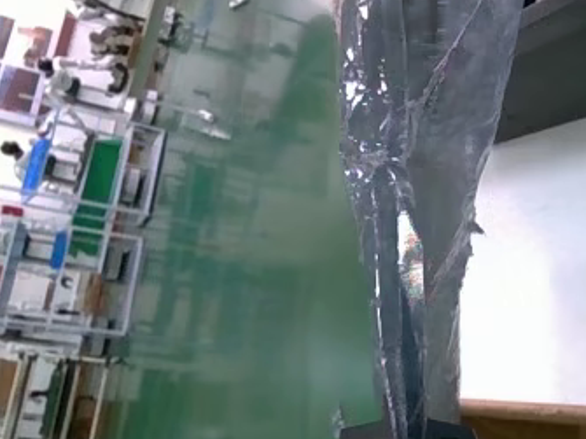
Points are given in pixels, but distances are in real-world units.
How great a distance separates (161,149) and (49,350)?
2007 mm

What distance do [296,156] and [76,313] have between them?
11.740 ft

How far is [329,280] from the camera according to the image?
2904mm

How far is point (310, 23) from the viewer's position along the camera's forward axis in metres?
3.804

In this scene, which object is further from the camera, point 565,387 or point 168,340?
point 168,340

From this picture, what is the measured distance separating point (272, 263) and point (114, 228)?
3.262 m

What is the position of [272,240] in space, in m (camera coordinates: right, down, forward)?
(-0.101, 0.105, 3.642)

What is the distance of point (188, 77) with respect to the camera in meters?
6.499

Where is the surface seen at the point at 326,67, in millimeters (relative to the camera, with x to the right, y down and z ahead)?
(170, -766, 3424)

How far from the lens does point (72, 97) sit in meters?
6.622

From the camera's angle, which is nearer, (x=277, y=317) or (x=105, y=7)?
(x=277, y=317)

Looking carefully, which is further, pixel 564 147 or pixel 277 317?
pixel 277 317

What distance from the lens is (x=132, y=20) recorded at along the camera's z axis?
460.7 cm

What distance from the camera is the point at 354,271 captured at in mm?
2705

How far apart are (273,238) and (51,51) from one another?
4438 mm

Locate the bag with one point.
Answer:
(415,151)

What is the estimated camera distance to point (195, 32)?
6.628 metres

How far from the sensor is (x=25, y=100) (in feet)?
22.651
